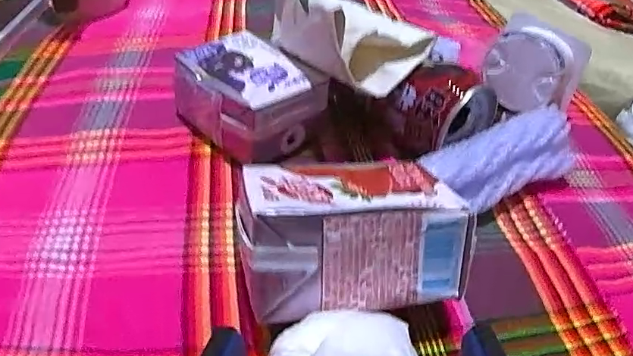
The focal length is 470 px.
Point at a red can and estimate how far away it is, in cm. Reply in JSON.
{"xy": [443, 104], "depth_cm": 20.6}
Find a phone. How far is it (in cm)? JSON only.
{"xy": [9, 13], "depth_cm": 31.0}
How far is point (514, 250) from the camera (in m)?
0.199
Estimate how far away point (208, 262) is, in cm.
17.4
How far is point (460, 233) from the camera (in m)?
0.143
